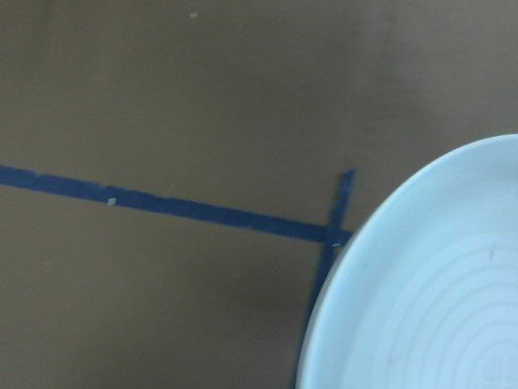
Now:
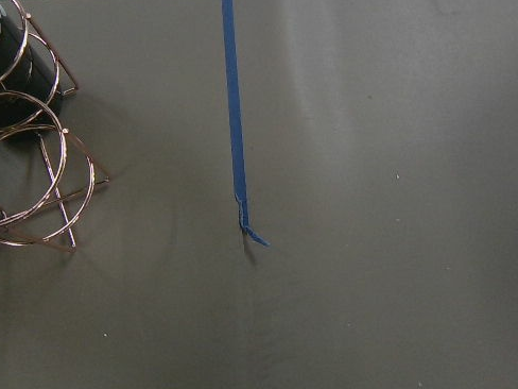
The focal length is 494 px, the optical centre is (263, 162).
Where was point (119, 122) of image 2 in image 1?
out of view
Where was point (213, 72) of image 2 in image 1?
out of view
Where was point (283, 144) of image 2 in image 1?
out of view
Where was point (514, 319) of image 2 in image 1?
out of view
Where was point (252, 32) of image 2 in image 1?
out of view
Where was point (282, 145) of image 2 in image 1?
out of view
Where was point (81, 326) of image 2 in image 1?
out of view
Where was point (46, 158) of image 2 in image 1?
out of view
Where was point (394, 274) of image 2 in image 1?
out of view
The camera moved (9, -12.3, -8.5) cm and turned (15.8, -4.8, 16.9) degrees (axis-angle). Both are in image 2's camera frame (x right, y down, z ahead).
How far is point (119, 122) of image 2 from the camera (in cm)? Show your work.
In image 1: out of view, so can't triangulate
Depth ~ 42.6 cm
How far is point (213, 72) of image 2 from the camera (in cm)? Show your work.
In image 1: out of view, so can't triangulate
Depth ~ 44.4 cm
